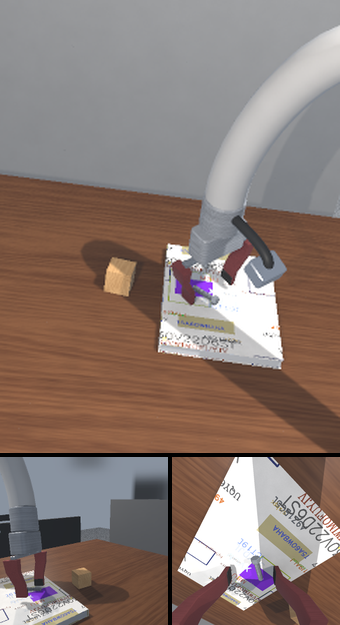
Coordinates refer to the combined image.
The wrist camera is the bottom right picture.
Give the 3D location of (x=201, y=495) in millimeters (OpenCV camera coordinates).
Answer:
(-76, -63, 134)

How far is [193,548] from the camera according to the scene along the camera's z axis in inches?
6.32

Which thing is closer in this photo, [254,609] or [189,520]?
[189,520]

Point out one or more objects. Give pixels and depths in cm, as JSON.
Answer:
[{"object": "book", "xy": [261, 529], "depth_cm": 12.4}, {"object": "bolt", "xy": [256, 562], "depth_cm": 13.4}]

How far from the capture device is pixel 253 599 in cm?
19.4

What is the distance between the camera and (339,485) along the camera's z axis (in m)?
0.100

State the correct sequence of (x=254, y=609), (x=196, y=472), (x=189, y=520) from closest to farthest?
(x=196, y=472), (x=189, y=520), (x=254, y=609)

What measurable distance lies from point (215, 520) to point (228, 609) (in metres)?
0.252

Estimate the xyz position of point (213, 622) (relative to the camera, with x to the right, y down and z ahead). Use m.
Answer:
(-0.136, 0.261, 0.307)

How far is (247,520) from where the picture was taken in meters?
0.122

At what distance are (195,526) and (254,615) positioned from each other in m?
0.258

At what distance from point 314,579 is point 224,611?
0.253m

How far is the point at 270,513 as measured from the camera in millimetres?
113

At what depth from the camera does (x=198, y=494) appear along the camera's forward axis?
13.4 cm

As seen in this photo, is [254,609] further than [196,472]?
Yes

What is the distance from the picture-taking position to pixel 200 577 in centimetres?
19.1

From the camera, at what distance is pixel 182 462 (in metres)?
0.120

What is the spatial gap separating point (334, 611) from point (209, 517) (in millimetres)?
299
